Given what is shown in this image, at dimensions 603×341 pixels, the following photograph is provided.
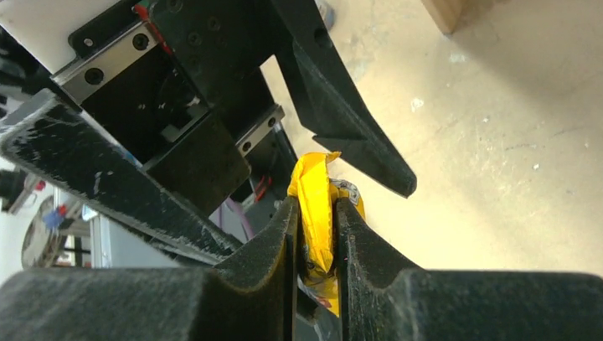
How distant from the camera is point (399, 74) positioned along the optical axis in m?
0.458

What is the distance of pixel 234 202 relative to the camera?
0.586 metres

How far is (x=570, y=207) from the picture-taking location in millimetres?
306

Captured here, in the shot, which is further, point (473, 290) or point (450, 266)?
point (450, 266)

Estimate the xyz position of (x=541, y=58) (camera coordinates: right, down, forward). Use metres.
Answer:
(0.244, -0.114, 0.352)

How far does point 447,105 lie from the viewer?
0.406 m

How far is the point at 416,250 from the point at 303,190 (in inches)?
11.85

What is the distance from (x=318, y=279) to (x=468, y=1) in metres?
0.433

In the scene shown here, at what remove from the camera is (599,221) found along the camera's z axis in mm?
291

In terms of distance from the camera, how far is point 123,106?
0.468 feet

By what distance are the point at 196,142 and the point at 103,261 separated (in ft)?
2.591

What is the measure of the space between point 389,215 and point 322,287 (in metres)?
0.316

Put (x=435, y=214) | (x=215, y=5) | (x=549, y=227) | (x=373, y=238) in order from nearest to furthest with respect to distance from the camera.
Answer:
1. (x=373, y=238)
2. (x=215, y=5)
3. (x=549, y=227)
4. (x=435, y=214)

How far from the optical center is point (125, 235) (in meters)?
0.786

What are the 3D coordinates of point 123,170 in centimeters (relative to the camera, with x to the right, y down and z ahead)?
(-5.8, 0.0, 12.2)

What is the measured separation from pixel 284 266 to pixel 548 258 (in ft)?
1.065

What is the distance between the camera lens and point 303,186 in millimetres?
125

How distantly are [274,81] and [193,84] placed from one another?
46.5 cm

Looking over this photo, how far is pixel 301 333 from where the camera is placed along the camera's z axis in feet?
1.459

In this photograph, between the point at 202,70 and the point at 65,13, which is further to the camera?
the point at 202,70

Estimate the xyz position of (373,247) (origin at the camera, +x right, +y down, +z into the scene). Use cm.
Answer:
(1.8, 1.9, 9.0)

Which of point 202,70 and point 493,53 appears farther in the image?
point 493,53

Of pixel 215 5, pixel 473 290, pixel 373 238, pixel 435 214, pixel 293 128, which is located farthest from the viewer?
pixel 293 128
